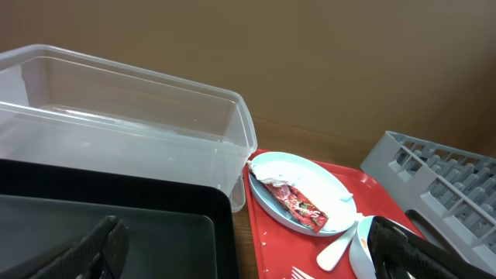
Measured from the fingertips, the red tray at x=287, y=248 is 0.249m away.
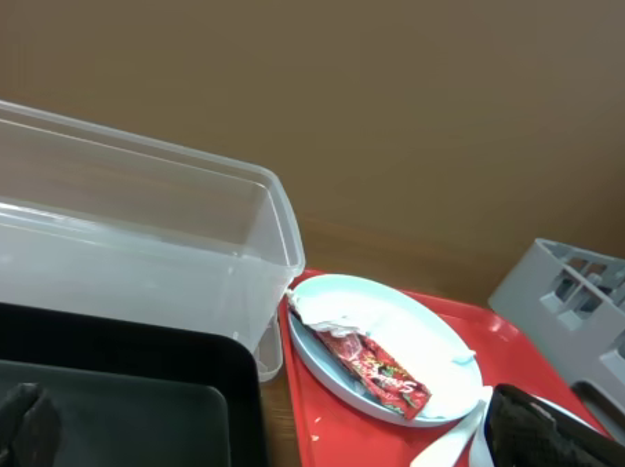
Measured from the fingertips, the spoon at x=432, y=466 is 0.274m away.
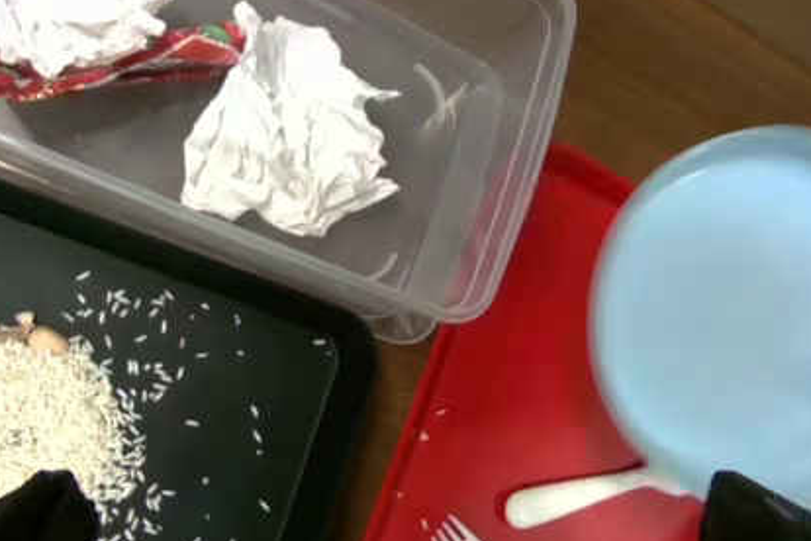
Measured from the fingertips, the small red snack wrapper at x=190, y=53 is 0.293m away.
